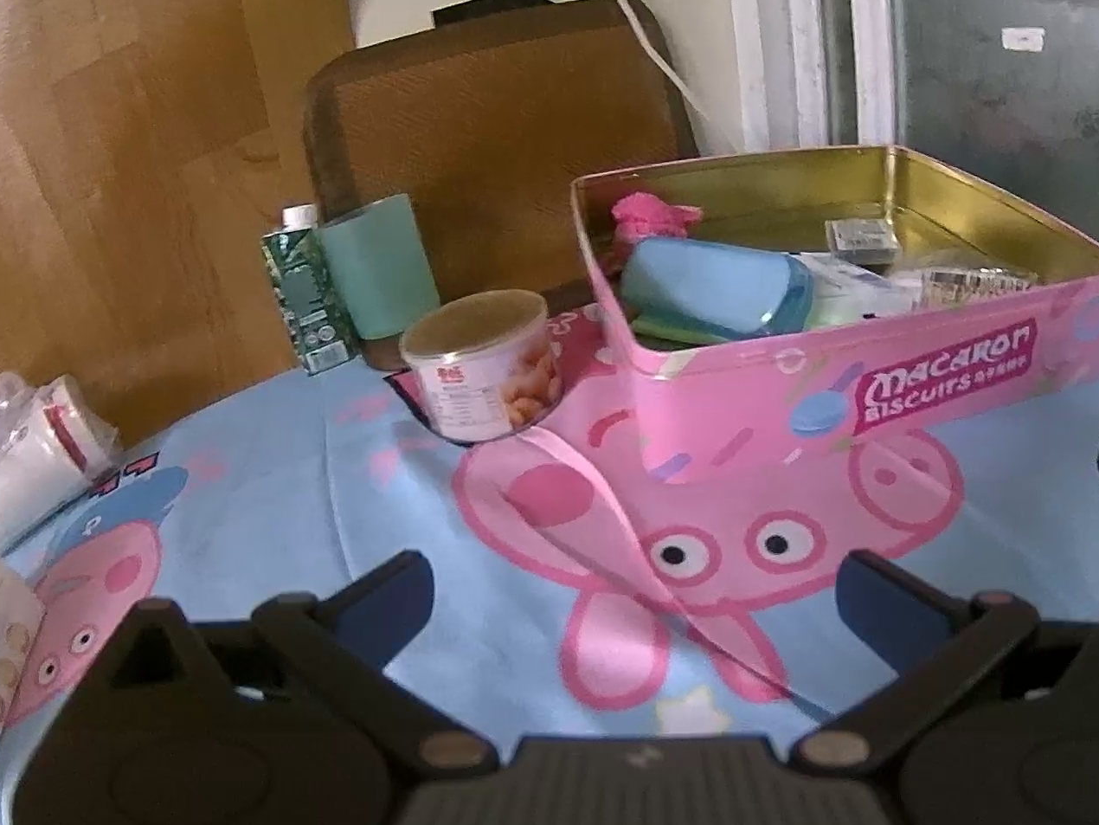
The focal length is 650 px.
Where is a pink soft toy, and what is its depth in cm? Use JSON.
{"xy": [654, 219], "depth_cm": 45.6}
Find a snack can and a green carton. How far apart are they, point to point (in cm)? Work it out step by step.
Snack can: at (485, 366), depth ~ 32.7 cm
Green carton: at (304, 301), depth ~ 45.4 cm
Gap across the image ~ 19.7 cm
Depth gap = 45.4 - 32.7 = 12.7 cm
Total distance = sqrt(gap across the image**2 + depth gap**2) = sqrt(19.7**2 + 12.7**2) = 23.4 cm
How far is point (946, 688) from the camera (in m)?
0.07
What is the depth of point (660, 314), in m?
0.39
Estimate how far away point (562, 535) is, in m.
0.28
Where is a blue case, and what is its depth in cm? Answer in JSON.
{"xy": [706, 288], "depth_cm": 36.3}
